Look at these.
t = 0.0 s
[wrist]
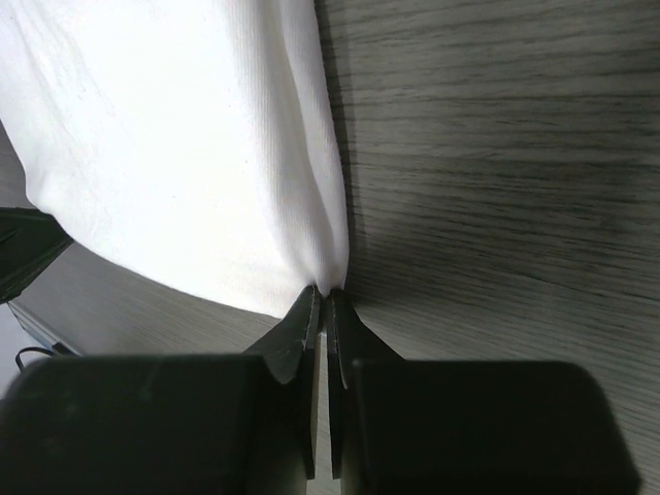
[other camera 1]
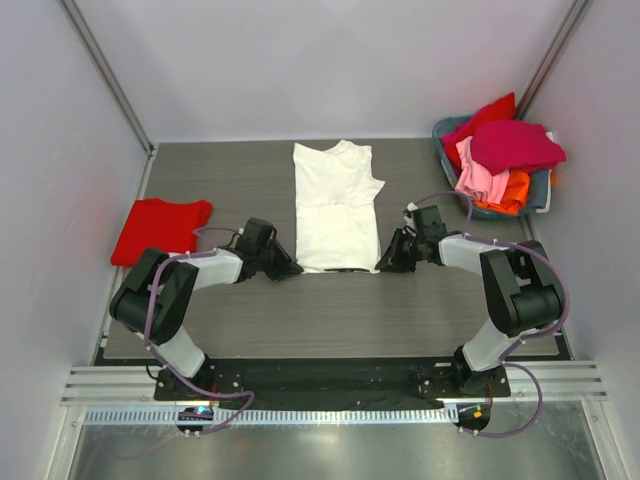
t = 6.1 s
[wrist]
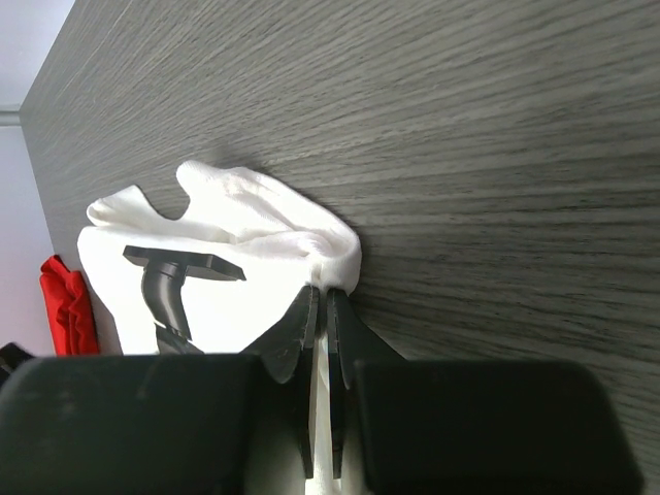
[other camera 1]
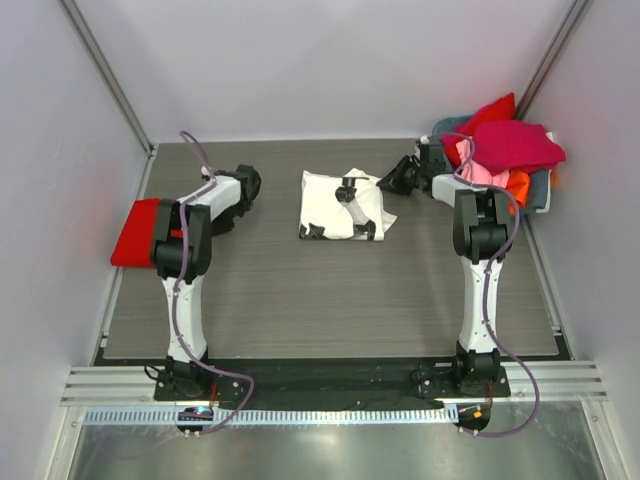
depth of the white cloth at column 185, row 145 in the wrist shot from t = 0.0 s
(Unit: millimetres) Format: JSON {"result_mm": 147}
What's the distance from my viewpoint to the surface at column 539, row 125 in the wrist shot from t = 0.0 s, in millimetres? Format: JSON {"result_mm": 87}
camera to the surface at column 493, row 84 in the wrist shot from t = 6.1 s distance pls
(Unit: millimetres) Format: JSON {"result_mm": 95}
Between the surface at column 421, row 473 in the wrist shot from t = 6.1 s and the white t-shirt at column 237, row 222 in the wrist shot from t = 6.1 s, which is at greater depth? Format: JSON {"result": "white t-shirt at column 237, row 222 in the wrist shot from t = 6.1 s"}
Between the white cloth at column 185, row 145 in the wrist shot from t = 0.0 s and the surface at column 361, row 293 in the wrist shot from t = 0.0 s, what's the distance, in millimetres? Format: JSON {"result_mm": 84}
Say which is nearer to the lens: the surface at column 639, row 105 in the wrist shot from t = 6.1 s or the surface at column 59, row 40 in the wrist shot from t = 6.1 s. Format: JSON {"result": "surface at column 639, row 105 in the wrist shot from t = 6.1 s"}
